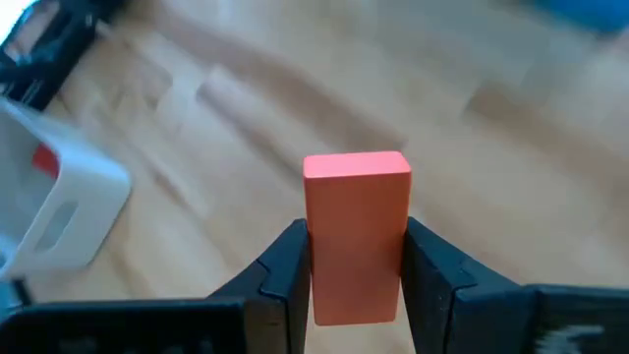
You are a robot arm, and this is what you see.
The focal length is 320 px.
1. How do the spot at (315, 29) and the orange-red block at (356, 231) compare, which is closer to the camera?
Going with the orange-red block at (356, 231).
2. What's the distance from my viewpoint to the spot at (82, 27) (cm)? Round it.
43 cm.
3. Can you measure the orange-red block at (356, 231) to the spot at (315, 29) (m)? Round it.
Just about 0.28 m.
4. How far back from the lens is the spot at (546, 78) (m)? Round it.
About 0.24 m from the camera.
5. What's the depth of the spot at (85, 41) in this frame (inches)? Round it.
It's 17 in away.
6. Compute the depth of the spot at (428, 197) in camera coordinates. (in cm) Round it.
25 cm, roughly.
